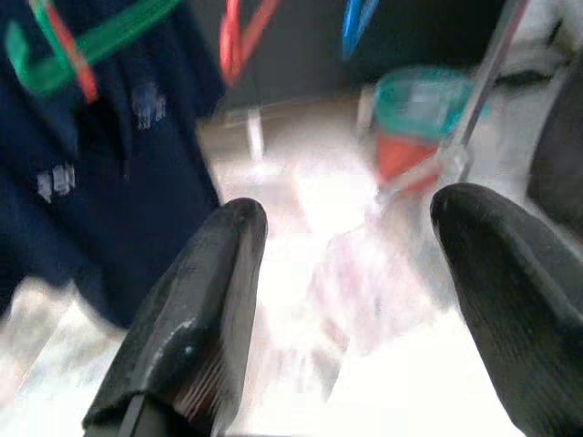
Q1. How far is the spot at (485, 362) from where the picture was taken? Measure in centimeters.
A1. Its depth is about 7.5 centimeters.

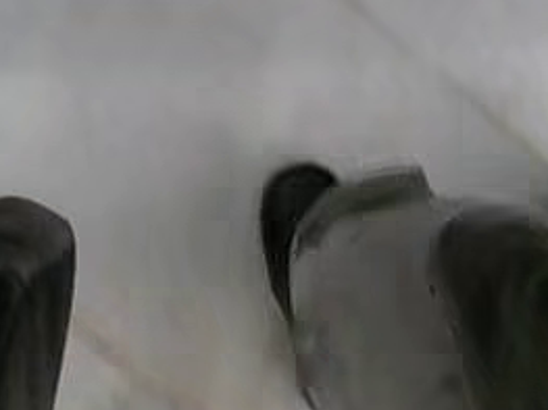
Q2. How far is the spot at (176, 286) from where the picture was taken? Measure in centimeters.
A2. Its depth is about 62.6 centimeters.

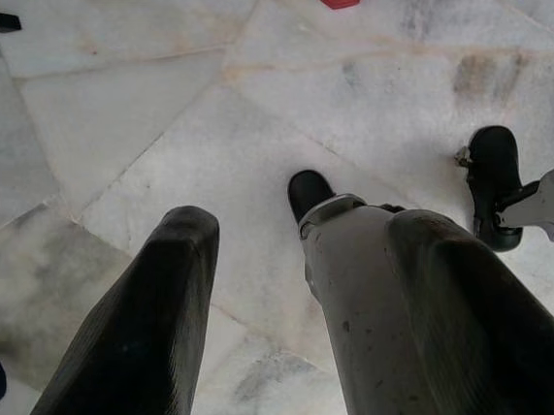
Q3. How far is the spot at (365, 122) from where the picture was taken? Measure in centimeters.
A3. Its depth is about 60.6 centimeters.

